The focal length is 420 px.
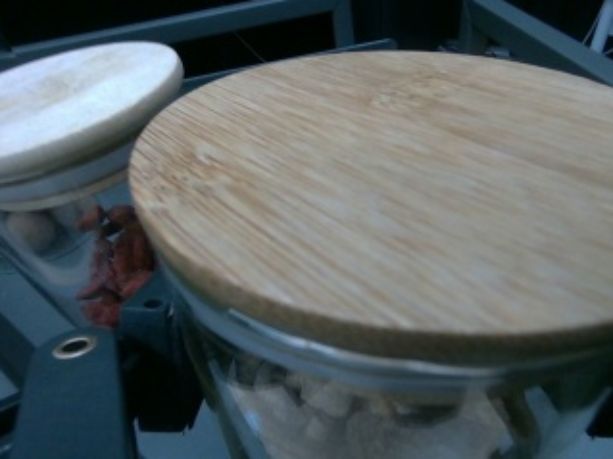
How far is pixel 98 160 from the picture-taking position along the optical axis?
0.317ft

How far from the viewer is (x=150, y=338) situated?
0.267ft

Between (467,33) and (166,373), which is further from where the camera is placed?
(467,33)

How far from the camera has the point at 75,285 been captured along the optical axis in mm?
121

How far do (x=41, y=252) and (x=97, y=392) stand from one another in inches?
2.51

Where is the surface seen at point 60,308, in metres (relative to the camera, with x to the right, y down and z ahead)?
(-0.075, 0.024, 0.133)

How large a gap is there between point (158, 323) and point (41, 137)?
0.05 meters

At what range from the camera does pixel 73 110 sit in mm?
100

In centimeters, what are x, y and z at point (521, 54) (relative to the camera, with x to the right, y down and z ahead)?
(9.5, -7.8, 17.7)

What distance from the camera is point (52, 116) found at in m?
0.10

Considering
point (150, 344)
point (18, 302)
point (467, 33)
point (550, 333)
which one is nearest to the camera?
point (550, 333)

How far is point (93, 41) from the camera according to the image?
10.37 inches

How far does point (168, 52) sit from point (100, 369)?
0.290ft

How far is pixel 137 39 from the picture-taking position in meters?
0.27

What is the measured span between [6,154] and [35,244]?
0.098 ft

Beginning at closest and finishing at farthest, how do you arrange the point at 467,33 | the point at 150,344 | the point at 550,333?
the point at 550,333 → the point at 150,344 → the point at 467,33

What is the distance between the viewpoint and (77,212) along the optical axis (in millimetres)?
105

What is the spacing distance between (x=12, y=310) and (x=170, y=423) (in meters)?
0.13

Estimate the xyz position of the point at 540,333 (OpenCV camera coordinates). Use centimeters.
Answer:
(2.6, 1.1, 4.4)

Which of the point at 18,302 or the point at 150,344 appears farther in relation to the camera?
the point at 18,302

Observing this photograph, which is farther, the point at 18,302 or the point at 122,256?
the point at 18,302

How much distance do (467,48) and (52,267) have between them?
0.732 ft

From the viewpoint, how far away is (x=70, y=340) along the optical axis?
76mm
